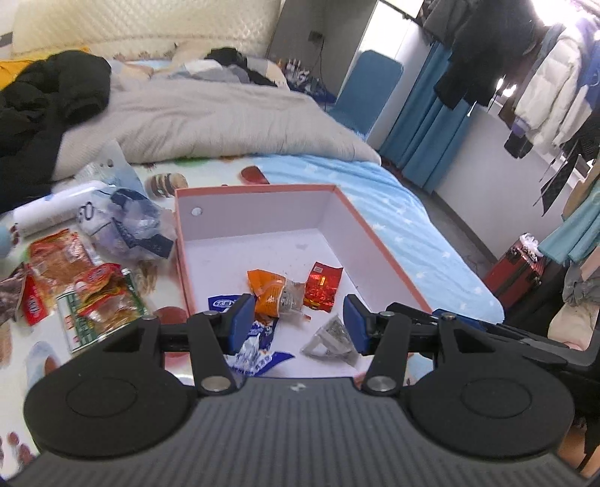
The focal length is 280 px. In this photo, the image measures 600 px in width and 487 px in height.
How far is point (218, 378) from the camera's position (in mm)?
62

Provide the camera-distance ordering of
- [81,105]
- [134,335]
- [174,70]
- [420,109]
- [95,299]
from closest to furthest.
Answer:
[134,335]
[95,299]
[81,105]
[174,70]
[420,109]

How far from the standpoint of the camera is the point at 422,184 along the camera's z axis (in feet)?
7.203

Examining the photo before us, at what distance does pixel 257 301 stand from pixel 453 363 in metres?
0.361

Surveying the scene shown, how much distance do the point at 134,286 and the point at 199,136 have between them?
0.420 metres

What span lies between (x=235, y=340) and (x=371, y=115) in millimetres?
1733

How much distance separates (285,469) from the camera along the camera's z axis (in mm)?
36

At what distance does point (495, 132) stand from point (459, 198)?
653 mm

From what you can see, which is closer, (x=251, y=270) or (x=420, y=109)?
(x=251, y=270)

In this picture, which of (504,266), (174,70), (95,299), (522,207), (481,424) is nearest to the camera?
(481,424)

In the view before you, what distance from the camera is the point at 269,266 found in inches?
19.45

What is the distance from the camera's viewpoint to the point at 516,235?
165.5 centimetres

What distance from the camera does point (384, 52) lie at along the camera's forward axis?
159.1cm

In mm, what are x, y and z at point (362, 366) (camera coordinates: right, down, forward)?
(95, 198, 386)

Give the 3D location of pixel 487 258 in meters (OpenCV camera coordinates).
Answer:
(1.498, 0.185, 1.880)

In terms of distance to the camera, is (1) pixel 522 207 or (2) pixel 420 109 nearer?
(1) pixel 522 207

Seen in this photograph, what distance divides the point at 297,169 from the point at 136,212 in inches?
18.68

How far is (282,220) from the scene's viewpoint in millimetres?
543

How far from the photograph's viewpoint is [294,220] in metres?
0.557

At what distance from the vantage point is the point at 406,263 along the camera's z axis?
0.610 meters

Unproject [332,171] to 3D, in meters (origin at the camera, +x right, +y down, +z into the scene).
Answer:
(0.094, -0.188, 0.805)

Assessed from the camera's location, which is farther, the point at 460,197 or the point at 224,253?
the point at 460,197

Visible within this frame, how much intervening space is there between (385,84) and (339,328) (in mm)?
1549
